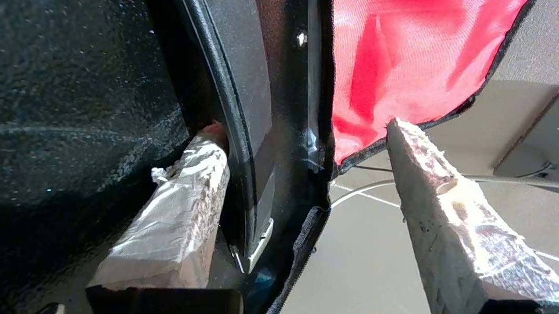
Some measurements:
between the spot at (503,120) and the spot at (407,282) which is further from camera -> The spot at (407,282)
please estimate depth for the spot at (409,268)
In centimeters, please. -> 61.6 cm
Where along the depth axis is the spot at (523,45), counting from the camera? In centimeters, please. -> 32.0 cm
distance from camera to the spot at (330,253)? In centimeters, please. -> 66.6 cm
Estimate the camera's range to the spot at (544,119). In centimeters, please. -> 36.9 cm
Could you work out the distance between the spot at (523,45) and the spot at (330,253)? In centimeters, please. -> 47.8 cm
Tell me how far into the scene the spot at (556,2) sits, measured from the camera. In centimeters, please. -> 27.9 cm
